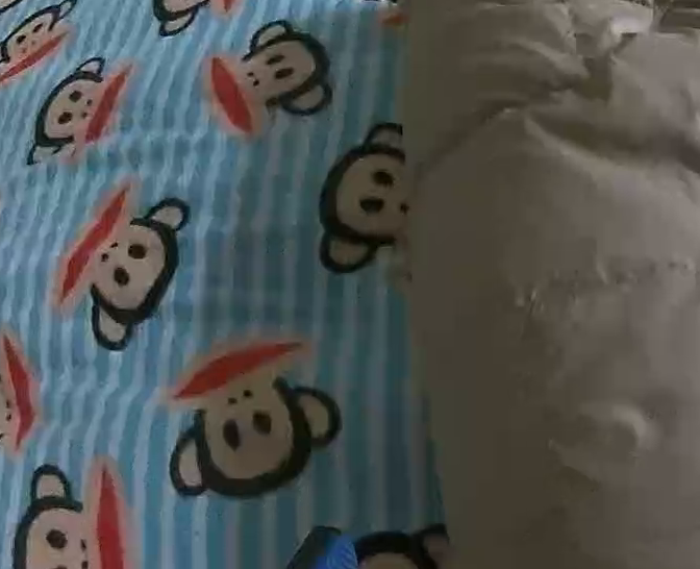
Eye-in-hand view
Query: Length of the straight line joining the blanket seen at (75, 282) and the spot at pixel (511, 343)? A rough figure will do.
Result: 24 cm
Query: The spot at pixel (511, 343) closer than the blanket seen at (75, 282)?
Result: yes
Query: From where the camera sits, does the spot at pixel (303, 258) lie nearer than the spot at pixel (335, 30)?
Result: yes
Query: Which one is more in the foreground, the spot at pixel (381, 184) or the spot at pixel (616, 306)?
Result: the spot at pixel (616, 306)
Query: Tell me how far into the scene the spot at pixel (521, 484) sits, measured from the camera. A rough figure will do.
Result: 16 cm
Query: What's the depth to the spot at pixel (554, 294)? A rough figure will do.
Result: 17 cm
